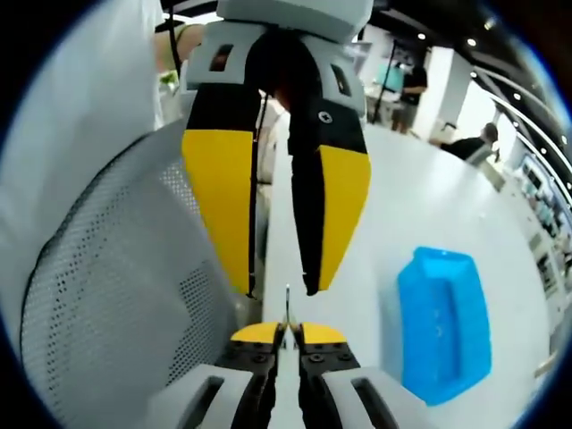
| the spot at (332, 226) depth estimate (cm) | 6.3 |
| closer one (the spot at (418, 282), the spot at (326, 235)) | spot at (326, 235) |
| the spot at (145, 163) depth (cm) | 11.8 |
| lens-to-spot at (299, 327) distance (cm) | 9.6 |
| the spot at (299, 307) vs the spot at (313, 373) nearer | spot at (313, 373) |
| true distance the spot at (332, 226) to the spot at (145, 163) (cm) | 15.5 |
